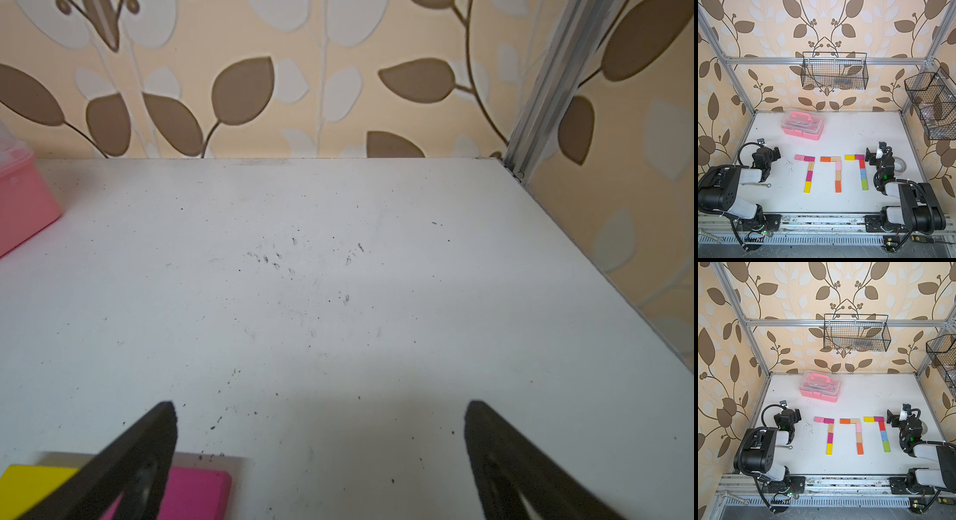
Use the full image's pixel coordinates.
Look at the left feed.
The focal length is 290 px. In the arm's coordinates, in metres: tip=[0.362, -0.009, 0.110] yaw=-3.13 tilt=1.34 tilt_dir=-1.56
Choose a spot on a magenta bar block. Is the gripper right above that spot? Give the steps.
Magenta bar block: at (200, 493)
Spot straight below the gripper: (320, 507)
Offset right in the picture ≈ -0.063 m
Offset up in the picture ≈ 0.003 m
Picture right, in the arm's axes = (cos(yaw), sin(yaw)) = (cos(-3.13), sin(-3.13)) = (-1.000, -0.012)
Picture up, in the arm's axes = (-sin(yaw), cos(yaw)) = (0.012, -1.000)
Move = offset right × picture right + offset up × picture up = -0.063 × (-1.000, -0.012) + 0.003 × (0.012, -1.000) = (0.063, -0.002) m
Goal = tip + move = (0.362, -0.009) + (0.063, -0.002) = (0.425, -0.011) m
Length of the move = √(0.063² + (-0.002)²) = 0.063 m
Lined up (within 0.02 m)? 0.063 ≥ 0.02, so no
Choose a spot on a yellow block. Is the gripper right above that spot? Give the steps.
Yellow block: at (24, 489)
Spot straight below the gripper: (320, 507)
Offset right in the picture ≈ -0.158 m
Offset up in the picture ≈ 0.004 m
Picture right, in the arm's axes = (cos(yaw), sin(yaw)) = (cos(-3.13), sin(-3.13)) = (-1.000, -0.012)
Picture up, in the arm's axes = (-sin(yaw), cos(yaw)) = (0.012, -1.000)
Move = offset right × picture right + offset up × picture up = -0.158 × (-1.000, -0.012) + 0.004 × (0.012, -1.000) = (0.158, -0.002) m
Goal = tip + move = (0.362, -0.009) + (0.158, -0.002) = (0.520, -0.011) m
Length of the move = √(0.158² + (-0.002)²) = 0.158 m
Lined up (within 0.02 m)? 0.158 ≥ 0.02, so no
